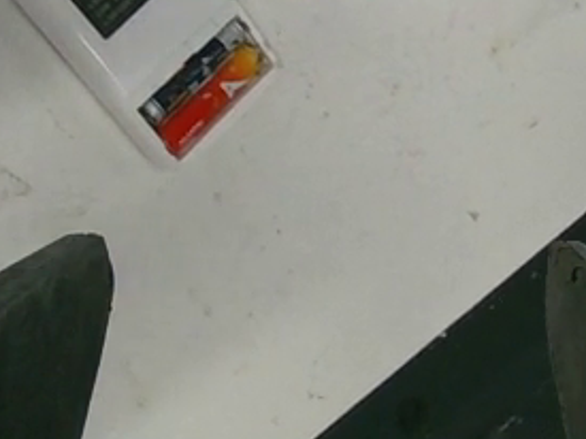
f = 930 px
The point at (x=397, y=92) appears at a camera distance of thirty-five centimetres.
The picture puts the point at (x=175, y=303) at a depth of thirty-one centimetres.
The depth of the point at (x=75, y=152) is twenty-eight centimetres.
Taking depth into account, the point at (x=397, y=92) and the point at (x=365, y=290) are eight centimetres apart.
The picture puts the point at (x=365, y=290) at a depth of thirty-six centimetres.
The point at (x=248, y=380) and the point at (x=75, y=152) are eleven centimetres apart.
The distance between the lens and the point at (x=209, y=382) is thirty-three centimetres.
